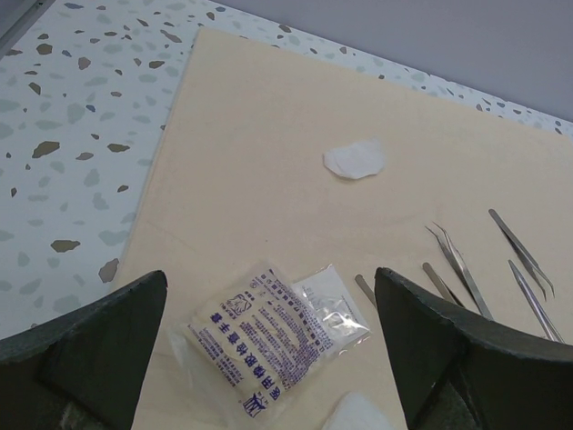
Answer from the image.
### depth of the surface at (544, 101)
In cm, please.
60.7 cm

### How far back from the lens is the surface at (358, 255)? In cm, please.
34.0 cm

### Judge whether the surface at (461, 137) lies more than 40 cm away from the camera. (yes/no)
Yes

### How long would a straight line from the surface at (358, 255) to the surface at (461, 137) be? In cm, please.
28.2 cm

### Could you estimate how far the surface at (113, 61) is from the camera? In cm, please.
39.1 cm

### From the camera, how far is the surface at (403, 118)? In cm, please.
48.2 cm

